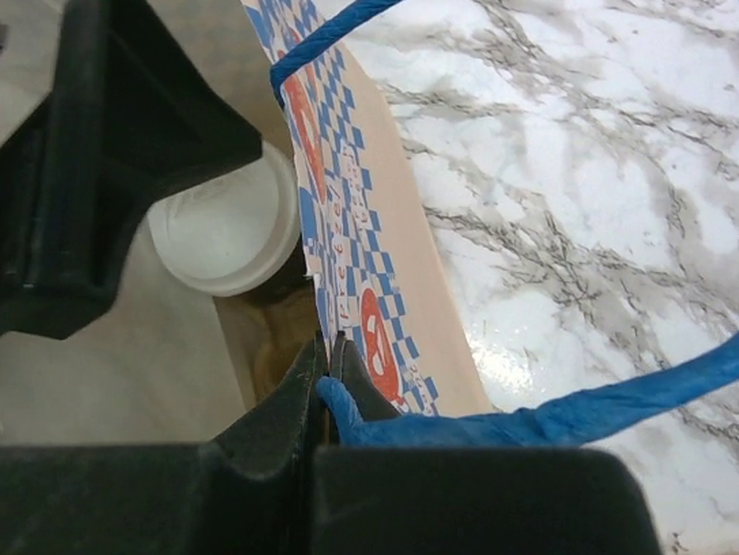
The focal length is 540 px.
[request] Of point (523, 372) and point (105, 0), which one is farther from the camera?
[reply] Looks like point (523, 372).
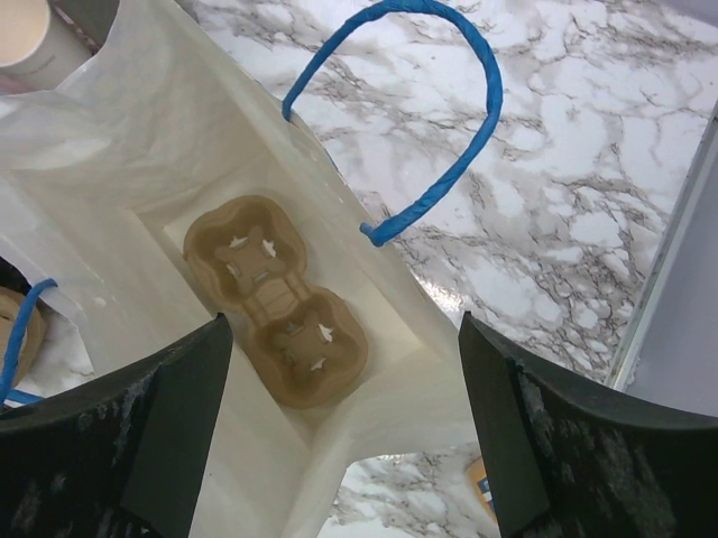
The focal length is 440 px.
[request] Of point (353, 121) and point (189, 361), which one is farther from the camera?
[reply] Looks like point (353, 121).
